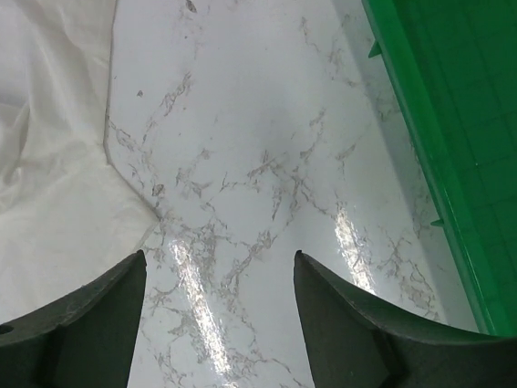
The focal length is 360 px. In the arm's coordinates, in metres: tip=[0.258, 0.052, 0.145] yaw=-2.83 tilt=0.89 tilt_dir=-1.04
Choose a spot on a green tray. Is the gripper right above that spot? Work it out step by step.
Green tray: pixel (447, 44)
Spot straight below the gripper: (263, 237)
Gap right in the image ~ 0.130 m
Gap up in the image ~ 0.136 m
Image right, in the arm's axes = (cos(yaw), sin(yaw)) = (cos(-2.83), sin(-2.83)) = (-0.952, -0.307)
Image up, in the arm's axes = (-sin(yaw), cos(yaw)) = (0.307, -0.952)
Move = gap right * image right + gap up * image up = 0.130 * (-0.952, -0.307) + 0.136 * (0.307, -0.952) = (-0.082, -0.169) m
New position = tip + move = (0.258, 0.052) + (-0.082, -0.169) = (0.176, -0.117) m
Distance to move = sqrt((-0.082)**2 + (-0.169)**2) = 0.188 m
Lined up (within 0.02 m)? 0.188 >= 0.02, so no
